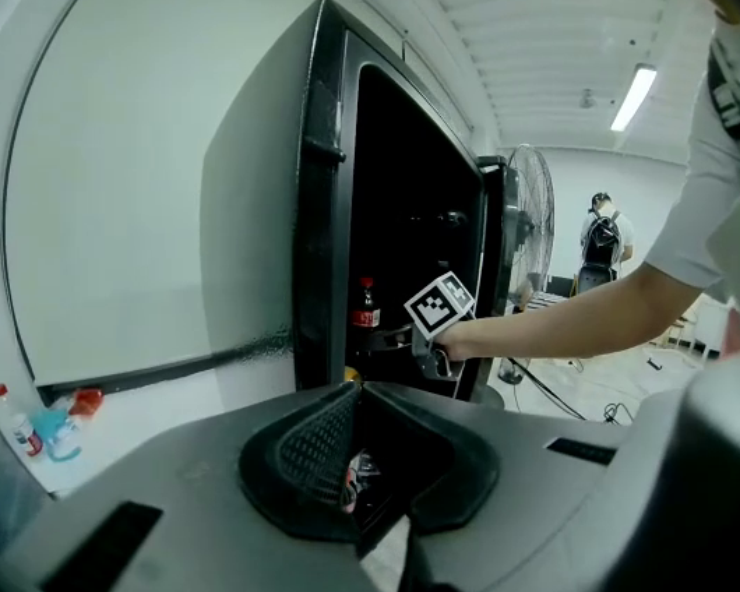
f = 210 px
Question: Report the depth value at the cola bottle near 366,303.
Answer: 40.5cm.

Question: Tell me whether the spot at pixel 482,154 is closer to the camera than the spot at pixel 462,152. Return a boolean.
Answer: False

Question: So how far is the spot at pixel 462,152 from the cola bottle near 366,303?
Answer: 29.5cm.

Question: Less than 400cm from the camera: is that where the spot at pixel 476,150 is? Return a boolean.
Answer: True

